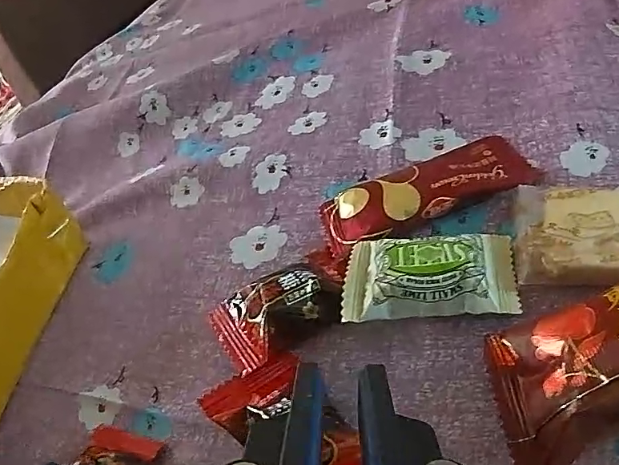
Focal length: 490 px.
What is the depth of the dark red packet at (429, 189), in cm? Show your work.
Actual span ≈ 8.3 cm
Edge pixels: (324, 230), (519, 155)
Apparent span = √((519 − 324)² + (230 − 155)²) = 209 px
Depth = focal length × actual span / apparent span = 490 × 8.3 / 209 = 19.5 cm
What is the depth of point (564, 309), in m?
0.119
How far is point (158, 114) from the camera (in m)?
0.296
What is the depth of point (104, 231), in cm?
25.3
